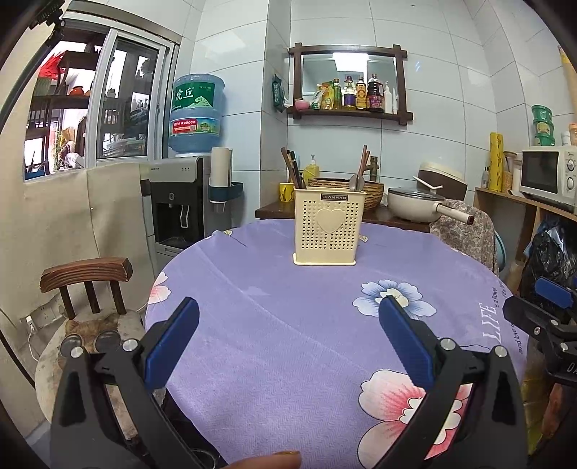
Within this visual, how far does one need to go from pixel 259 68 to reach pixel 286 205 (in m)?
0.750

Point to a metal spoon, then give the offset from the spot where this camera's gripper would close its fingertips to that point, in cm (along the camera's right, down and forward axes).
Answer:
[357, 182], offset (14.9, -14.4, 32.2)

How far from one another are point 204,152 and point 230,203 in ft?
0.984

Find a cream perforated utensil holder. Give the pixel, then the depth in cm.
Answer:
(326, 227), 43.1 cm

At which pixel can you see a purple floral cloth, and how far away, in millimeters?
[288, 324], 274 millimeters

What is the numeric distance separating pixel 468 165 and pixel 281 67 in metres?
1.335

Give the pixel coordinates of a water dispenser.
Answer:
(180, 202)

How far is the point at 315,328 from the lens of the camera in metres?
0.265

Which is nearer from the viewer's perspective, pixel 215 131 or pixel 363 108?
pixel 215 131

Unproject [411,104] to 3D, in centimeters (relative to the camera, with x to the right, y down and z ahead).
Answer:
(76.2, -79.9, 104.8)

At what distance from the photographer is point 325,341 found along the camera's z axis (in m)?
0.241

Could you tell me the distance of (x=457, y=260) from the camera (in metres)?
0.427

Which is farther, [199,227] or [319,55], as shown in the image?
[319,55]

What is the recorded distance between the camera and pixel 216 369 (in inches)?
7.49

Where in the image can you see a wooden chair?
[86, 281]

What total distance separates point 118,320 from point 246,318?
339 mm

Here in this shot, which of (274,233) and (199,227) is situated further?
(199,227)

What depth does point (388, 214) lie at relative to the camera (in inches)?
39.79

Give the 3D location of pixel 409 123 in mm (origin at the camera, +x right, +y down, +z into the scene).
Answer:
(746, -678, 1089)

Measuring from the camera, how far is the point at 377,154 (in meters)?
1.211

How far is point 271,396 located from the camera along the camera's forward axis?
0.164 m

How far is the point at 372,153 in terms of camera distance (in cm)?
121.8
